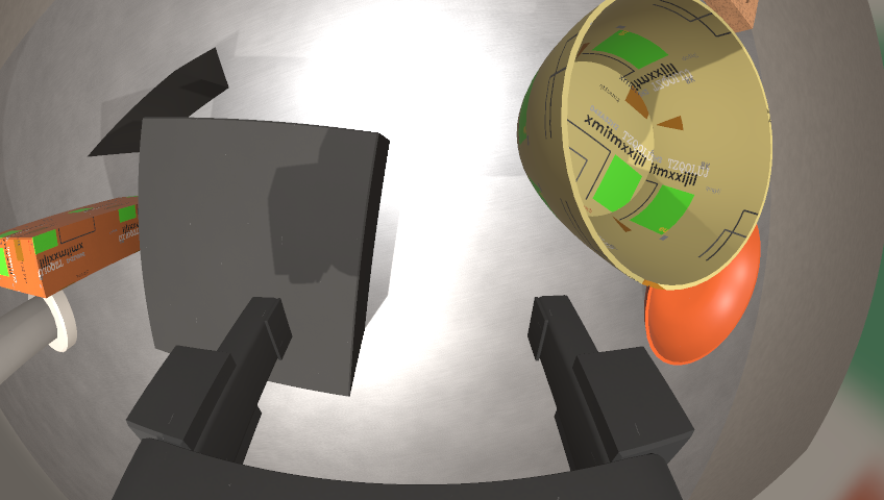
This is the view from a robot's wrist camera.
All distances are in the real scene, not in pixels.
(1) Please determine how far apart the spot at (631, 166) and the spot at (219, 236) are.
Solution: about 10.2 inches
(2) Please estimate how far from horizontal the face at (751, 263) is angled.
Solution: about 57°
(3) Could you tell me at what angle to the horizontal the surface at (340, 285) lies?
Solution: about 0°
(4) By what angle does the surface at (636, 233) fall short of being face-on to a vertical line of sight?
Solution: about 80°
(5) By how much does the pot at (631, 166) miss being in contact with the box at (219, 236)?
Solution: about 2.6 inches
